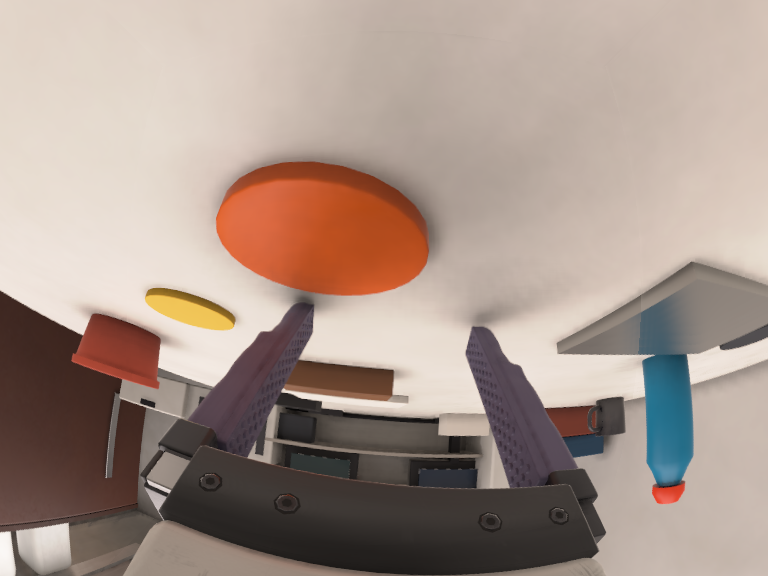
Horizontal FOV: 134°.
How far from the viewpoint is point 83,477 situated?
1.316 m

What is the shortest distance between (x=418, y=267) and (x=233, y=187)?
0.203ft

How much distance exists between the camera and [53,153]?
6.1 centimetres

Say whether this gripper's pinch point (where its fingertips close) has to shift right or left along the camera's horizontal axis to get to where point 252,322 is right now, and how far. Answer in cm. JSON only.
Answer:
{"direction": "left", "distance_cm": 9.3}

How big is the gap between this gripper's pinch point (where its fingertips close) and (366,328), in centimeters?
3.3

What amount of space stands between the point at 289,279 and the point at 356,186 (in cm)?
5.7

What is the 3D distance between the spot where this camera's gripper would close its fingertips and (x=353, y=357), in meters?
0.123

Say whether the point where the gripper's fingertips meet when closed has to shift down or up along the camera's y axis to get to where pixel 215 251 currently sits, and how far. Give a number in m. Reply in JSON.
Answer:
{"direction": "up", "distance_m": 0.036}

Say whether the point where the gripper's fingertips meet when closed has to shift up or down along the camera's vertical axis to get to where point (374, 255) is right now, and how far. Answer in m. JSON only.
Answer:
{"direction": "up", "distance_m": 0.032}

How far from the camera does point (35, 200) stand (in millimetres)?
82

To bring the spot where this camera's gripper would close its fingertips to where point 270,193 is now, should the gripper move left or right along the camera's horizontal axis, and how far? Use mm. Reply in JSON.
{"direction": "left", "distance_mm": 32}

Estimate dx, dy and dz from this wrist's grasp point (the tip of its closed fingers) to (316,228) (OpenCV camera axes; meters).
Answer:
(-0.022, -0.038, -0.080)

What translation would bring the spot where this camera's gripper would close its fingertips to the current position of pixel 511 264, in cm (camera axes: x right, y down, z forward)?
(4.2, -3.0, -5.5)

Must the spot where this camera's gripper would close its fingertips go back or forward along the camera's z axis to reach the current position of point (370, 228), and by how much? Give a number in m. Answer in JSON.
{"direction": "back", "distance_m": 0.081}

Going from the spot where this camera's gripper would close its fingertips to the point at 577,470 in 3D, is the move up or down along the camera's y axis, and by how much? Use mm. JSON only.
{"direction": "down", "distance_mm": 28}

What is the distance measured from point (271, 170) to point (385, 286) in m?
0.060

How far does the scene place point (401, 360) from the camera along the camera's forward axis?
0.904 ft

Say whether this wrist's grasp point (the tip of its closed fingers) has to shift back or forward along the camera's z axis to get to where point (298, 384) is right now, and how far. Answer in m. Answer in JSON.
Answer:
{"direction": "forward", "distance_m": 0.138}

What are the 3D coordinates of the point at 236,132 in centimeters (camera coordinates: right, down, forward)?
(-3.4, -3.6, 6.5)

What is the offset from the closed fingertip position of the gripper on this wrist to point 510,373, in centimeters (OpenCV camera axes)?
(4.6, 1.2, -4.7)
